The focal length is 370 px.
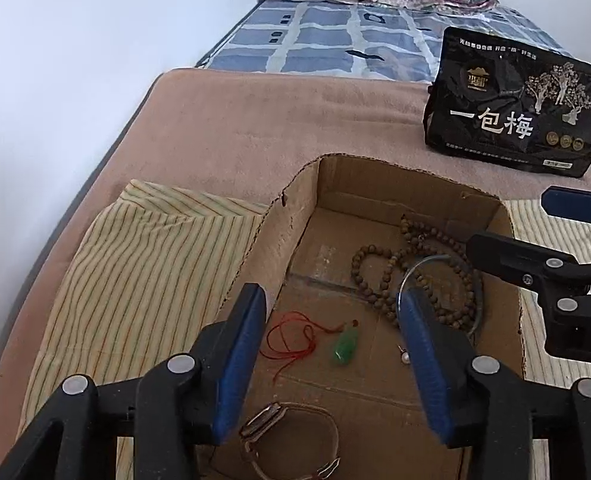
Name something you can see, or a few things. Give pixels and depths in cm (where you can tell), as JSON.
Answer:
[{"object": "open cardboard box", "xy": [269, 231], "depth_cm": 25.6}, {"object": "rose-gold watch band", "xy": [290, 450]}, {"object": "black snack bag", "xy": [514, 105], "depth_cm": 35.3}, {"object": "thin blue bangle", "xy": [404, 282]}, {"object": "small pearl", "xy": [405, 355]}]

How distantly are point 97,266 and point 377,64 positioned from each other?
1.820 ft

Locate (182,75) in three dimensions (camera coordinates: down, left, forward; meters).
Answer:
(-0.248, 0.180, 0.508)

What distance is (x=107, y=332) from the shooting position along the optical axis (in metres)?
0.26

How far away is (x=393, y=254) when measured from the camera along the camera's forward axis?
29.4cm

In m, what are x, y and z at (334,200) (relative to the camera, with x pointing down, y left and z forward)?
(-0.036, -0.034, 0.326)

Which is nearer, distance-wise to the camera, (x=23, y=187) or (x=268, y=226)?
(x=268, y=226)

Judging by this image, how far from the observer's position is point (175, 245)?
1.016ft

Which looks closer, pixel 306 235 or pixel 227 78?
pixel 306 235

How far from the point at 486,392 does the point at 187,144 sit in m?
0.41

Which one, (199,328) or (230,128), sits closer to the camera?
(199,328)

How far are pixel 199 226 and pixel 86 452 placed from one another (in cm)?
27.9

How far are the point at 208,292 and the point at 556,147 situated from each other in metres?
0.42

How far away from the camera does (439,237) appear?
30.6 cm

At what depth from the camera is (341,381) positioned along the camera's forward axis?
23.4 cm

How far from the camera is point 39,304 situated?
0.883 ft

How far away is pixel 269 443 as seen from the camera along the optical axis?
0.20 m

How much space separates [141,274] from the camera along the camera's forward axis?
291mm
